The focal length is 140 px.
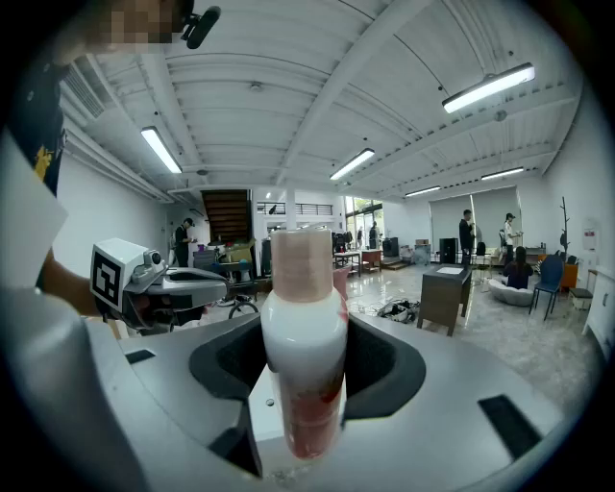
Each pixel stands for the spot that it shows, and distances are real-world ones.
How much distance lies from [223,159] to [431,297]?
393.5 centimetres

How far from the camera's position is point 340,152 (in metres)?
2.492

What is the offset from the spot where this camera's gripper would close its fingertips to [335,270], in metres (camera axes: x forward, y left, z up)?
(1.705, -0.365, -0.288)

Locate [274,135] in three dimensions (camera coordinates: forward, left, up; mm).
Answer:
(1957, 524, 1699)

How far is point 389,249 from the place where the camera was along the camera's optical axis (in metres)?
5.666

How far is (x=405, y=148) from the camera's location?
6.947 feet

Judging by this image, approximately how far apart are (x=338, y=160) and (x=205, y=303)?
10.914ft

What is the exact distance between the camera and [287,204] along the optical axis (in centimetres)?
376.8

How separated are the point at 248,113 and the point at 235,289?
3.289 meters

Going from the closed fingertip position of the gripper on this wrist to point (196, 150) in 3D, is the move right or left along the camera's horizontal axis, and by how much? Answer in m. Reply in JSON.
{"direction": "left", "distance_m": 1.834}

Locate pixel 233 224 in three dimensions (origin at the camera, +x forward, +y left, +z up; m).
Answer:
(4.379, 2.374, 0.623)

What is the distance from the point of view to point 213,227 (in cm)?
412.8

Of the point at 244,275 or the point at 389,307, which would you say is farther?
the point at 244,275

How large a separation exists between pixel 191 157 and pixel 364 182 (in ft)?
13.972

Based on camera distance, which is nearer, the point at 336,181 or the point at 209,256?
the point at 209,256

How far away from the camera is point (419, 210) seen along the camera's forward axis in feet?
14.885

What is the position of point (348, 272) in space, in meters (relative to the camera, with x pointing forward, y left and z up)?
(1.940, -0.560, -0.396)

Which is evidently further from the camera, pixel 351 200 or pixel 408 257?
pixel 351 200

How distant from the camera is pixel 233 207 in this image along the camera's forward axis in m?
4.086

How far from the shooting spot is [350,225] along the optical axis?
6.092 m

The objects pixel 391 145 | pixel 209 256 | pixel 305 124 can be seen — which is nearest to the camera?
pixel 305 124

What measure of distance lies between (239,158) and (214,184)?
126.8cm

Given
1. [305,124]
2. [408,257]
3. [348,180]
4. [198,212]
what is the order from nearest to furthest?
[305,124] → [348,180] → [198,212] → [408,257]

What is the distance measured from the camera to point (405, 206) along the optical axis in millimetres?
5001

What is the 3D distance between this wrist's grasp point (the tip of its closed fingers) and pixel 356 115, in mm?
2416

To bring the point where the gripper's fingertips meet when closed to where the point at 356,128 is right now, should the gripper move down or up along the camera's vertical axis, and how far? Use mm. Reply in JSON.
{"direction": "up", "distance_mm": 1817}

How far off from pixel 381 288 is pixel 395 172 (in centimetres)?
300.1
